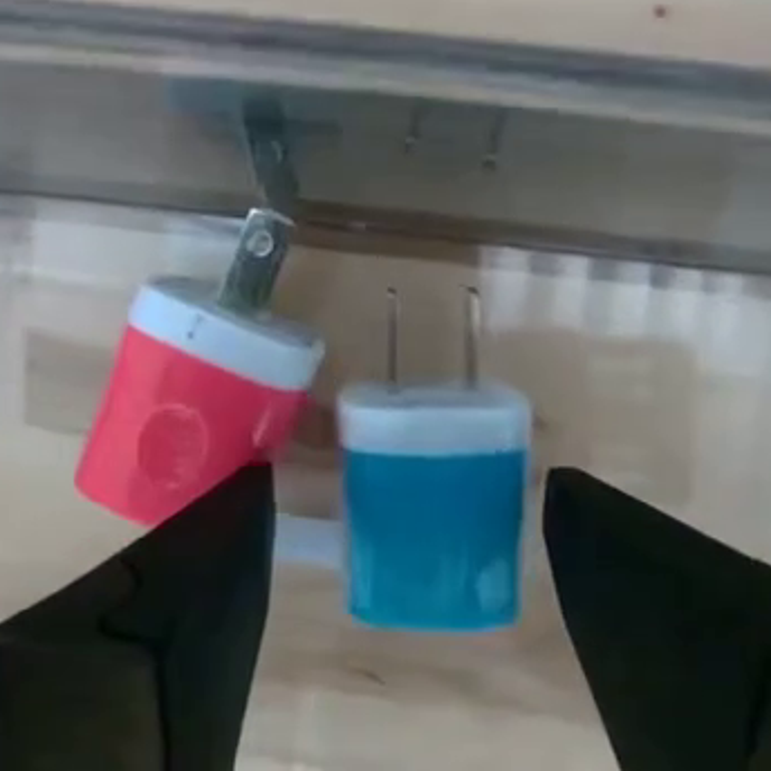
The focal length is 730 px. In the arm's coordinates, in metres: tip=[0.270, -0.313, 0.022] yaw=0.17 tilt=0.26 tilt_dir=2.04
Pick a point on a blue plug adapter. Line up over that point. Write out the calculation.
Blue plug adapter: at (433, 509)
Going straight down, the gripper lands at: (412, 496)
Offset right in the image ≈ 0.003 m
Offset up in the image ≈ -0.001 m
Image right, in the arm's axes = (cos(yaw), sin(yaw)) = (cos(0.17), sin(0.17)) = (0.986, 0.169)
Image up, in the arm's axes = (-sin(yaw), cos(yaw)) = (-0.169, 0.986)
Move = offset right × image right + offset up × image up = 0.003 × (0.986, 0.169) + (-0.001) × (-0.169, 0.986) = (0.003, 0.000) m
New position = tip + move = (0.270, -0.313) + (0.003, 0.000) = (0.273, -0.313) m
Length of the move = √(0.003² + 0.000²) = 0.003 m
Lined up to begin with (within 0.02 m)? 0.003 < 0.02, so yes
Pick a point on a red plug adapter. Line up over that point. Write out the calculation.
Red plug adapter: at (184, 420)
Going straight down, the gripper lands at: (412, 496)
Offset right in the image ≈ -0.034 m
Offset up in the image ≈ 0.011 m
Image right, in the arm's axes = (cos(yaw), sin(yaw)) = (cos(0.17), sin(0.17)) = (0.986, 0.169)
Image up, in the arm's axes = (-sin(yaw), cos(yaw)) = (-0.169, 0.986)
Move = offset right × image right + offset up × image up = -0.034 × (0.986, 0.169) + 0.011 × (-0.169, 0.986) = (-0.035, 0.005) m
New position = tip + move = (0.270, -0.313) + (-0.035, 0.005) = (0.235, -0.308) m
Length of the move = √((-0.035)² + 0.005²) = 0.035 m
Lined up to begin with (within 0.02 m)? 0.035 ≥ 0.02, so no
